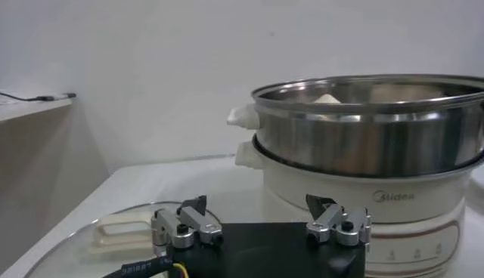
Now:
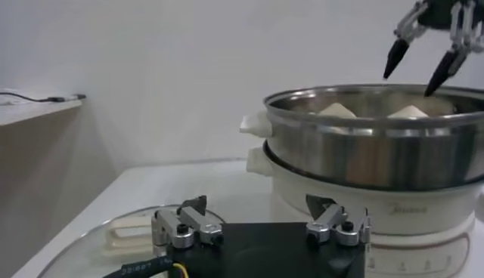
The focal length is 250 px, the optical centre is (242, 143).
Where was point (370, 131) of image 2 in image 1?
[358, 117]
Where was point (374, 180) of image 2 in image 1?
[363, 168]
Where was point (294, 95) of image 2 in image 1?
[284, 88]
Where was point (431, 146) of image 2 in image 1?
[419, 130]
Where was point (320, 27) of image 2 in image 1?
[310, 20]
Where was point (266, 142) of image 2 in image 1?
[255, 135]
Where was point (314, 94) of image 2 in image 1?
[304, 86]
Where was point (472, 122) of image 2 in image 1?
[459, 105]
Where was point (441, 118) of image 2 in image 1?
[428, 101]
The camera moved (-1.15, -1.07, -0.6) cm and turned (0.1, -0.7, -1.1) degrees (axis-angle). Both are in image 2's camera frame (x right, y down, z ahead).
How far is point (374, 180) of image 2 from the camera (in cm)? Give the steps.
In image 1: (363, 168)
Lens distortion: small
With the camera's turn undone = (363, 168) rotated by (-0.1, 0.7, 1.1) degrees = (366, 171)
Disparity in y = 171 - 180 = -9 px, too small to triangulate
Estimated depth ≈ 25.3 cm
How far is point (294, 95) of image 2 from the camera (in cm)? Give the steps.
In image 1: (284, 88)
Lens distortion: small
With the camera's turn undone = (284, 88) rotated by (-0.1, 0.7, 1.1) degrees = (288, 89)
Disparity in x = 288 - 294 = -6 px, too small to triangulate
Estimated depth ≈ 46.6 cm
